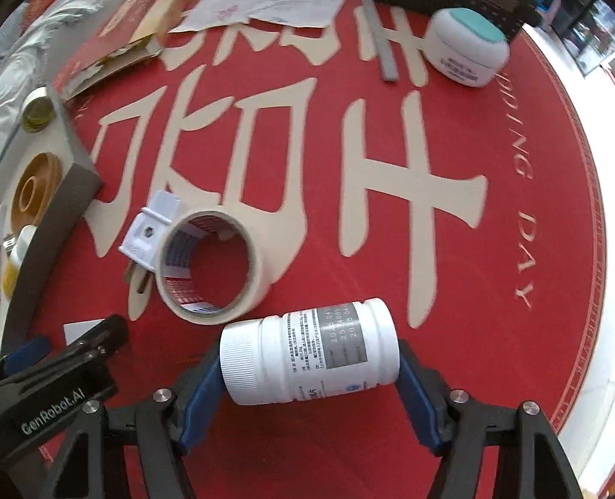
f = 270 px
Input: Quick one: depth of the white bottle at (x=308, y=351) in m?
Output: 0.091 m
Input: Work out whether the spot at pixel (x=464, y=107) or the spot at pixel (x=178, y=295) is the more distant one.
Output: the spot at pixel (x=464, y=107)
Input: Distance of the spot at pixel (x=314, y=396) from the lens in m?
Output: 0.092 m
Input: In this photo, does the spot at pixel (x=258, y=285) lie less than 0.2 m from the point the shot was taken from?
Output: yes
